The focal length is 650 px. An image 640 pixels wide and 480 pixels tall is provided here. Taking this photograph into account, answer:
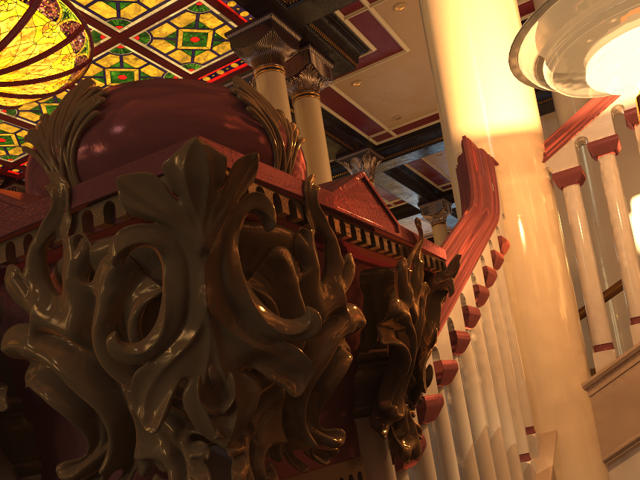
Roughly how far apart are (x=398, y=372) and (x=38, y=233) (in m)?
0.36

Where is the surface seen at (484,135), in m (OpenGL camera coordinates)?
(0.56, 0.35, -2.27)

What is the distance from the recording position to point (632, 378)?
1991mm

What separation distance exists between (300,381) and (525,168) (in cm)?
191

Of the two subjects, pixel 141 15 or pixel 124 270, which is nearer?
pixel 124 270

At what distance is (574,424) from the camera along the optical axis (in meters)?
1.98

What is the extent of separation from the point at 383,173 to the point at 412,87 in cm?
279

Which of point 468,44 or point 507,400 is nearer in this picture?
point 507,400

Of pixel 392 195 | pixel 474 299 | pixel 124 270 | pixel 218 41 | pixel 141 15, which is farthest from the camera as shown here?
pixel 392 195

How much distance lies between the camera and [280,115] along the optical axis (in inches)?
27.7

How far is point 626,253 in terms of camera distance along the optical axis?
6.87 ft

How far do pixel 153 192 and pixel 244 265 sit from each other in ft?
0.31

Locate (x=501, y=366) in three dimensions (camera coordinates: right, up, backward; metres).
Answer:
(0.51, -0.35, -1.76)

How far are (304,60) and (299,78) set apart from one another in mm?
218

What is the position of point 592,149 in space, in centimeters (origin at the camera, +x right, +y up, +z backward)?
(91, 30, -220)

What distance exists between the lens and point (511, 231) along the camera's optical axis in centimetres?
217

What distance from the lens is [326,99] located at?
10679mm

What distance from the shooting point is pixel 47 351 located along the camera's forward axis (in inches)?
18.5

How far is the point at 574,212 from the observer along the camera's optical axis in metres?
2.21

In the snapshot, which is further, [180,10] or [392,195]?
[392,195]

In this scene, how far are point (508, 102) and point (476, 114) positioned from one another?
0.12 metres

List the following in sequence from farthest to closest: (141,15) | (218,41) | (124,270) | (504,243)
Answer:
(218,41) > (141,15) > (504,243) > (124,270)

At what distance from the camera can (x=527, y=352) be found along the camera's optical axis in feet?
6.77
